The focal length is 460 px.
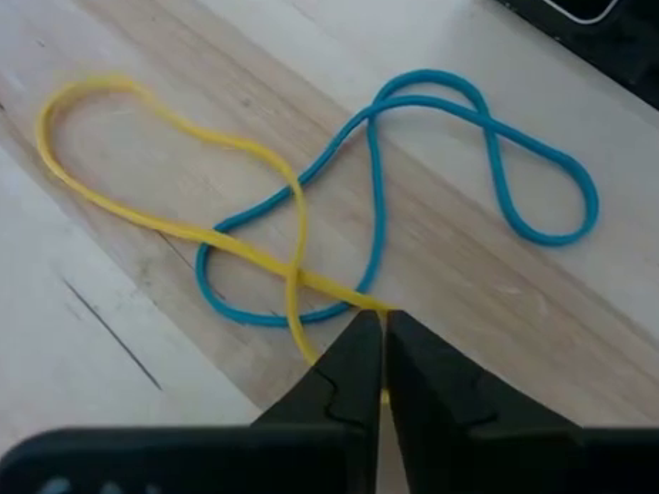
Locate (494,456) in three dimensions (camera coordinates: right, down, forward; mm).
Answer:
(18, 22, 49)

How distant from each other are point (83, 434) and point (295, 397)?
3.4cm

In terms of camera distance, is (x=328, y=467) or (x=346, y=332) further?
(x=346, y=332)

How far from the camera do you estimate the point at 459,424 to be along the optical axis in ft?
0.192

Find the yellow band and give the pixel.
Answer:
(125,133)

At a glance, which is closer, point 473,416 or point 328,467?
point 328,467

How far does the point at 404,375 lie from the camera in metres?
0.083

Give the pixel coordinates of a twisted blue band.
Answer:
(497, 163)

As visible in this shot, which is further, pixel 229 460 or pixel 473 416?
pixel 473 416

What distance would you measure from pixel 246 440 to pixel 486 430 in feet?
0.109

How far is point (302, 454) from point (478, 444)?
27 mm

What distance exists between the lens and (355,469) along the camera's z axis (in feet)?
0.115

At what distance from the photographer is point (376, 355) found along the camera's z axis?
0.082m

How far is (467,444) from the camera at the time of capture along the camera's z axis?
0.183 ft

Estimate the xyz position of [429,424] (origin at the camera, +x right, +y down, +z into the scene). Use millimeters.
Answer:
(15, 27, 70)

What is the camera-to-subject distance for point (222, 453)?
35 mm

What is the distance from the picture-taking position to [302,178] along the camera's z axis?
0.145 metres

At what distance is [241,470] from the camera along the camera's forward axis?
35mm

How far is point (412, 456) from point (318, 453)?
0.053 metres
